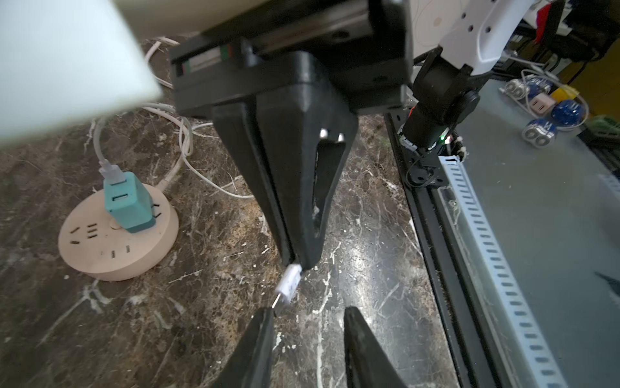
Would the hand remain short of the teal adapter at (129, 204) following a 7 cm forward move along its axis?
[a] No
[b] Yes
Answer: b
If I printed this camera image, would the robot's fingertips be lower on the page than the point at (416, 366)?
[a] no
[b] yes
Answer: a
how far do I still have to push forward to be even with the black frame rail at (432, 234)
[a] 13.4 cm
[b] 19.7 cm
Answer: b
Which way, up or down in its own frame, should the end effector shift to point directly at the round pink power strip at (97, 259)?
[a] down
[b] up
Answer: a
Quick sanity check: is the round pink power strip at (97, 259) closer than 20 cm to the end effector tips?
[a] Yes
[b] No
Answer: b
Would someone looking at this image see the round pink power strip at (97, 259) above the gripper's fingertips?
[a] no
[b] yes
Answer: b
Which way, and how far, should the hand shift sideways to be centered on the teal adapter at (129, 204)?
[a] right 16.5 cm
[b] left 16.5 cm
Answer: b
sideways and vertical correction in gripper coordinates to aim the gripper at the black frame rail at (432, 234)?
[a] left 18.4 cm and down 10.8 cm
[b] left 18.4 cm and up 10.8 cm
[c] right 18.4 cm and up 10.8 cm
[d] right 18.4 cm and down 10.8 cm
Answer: d
